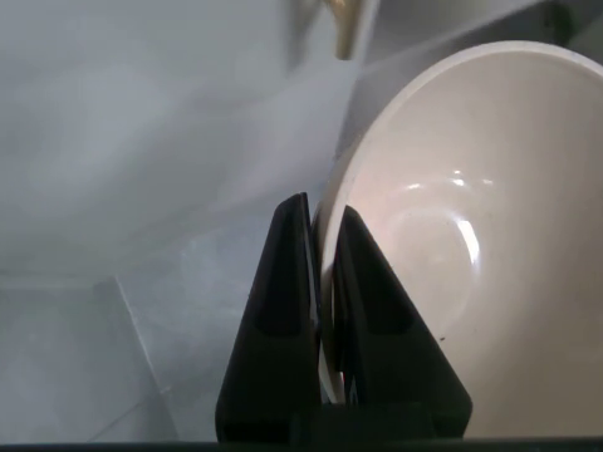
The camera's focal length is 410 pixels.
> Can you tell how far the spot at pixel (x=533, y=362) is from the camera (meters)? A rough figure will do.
The camera is 0.16 m from the spot at pixel (x=533, y=362).
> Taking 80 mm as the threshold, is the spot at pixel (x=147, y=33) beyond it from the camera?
yes
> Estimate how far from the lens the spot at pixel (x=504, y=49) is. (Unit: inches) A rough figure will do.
5 in or so.
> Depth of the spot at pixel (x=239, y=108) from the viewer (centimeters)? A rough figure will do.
About 28 cm from the camera.
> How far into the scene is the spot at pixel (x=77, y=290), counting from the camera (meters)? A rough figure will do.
0.59 m, roughly.
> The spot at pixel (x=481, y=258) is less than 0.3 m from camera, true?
yes
